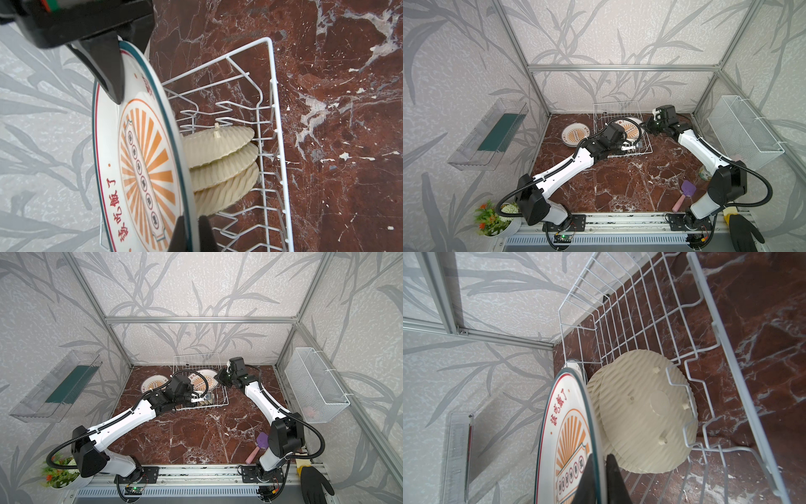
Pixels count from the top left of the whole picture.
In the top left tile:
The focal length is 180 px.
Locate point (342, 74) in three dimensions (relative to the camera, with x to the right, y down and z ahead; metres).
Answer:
(0.196, -0.068, 0.255)

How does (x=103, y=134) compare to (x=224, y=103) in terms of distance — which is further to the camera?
(x=224, y=103)

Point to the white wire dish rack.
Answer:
(273,131)

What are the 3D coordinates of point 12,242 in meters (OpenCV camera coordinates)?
(-0.402, 0.232, 0.363)

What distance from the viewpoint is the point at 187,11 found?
1.550 ft

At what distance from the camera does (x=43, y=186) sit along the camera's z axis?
1.323 feet

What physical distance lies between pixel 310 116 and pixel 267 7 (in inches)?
8.11

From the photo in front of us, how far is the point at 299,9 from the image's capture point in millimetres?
296

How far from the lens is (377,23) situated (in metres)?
0.236

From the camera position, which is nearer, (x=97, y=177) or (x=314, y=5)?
(x=97, y=177)

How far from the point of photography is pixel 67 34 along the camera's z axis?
0.082 m

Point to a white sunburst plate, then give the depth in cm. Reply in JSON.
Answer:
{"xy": [139, 164], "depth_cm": 15.8}

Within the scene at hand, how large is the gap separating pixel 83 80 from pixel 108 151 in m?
0.369

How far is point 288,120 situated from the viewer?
11.56 inches

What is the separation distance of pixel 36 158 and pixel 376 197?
61.8 cm

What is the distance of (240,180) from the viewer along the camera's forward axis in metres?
0.215

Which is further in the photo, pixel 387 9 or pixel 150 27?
pixel 387 9

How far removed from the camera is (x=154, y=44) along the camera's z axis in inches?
22.08

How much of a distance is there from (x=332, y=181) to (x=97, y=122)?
1.038ft
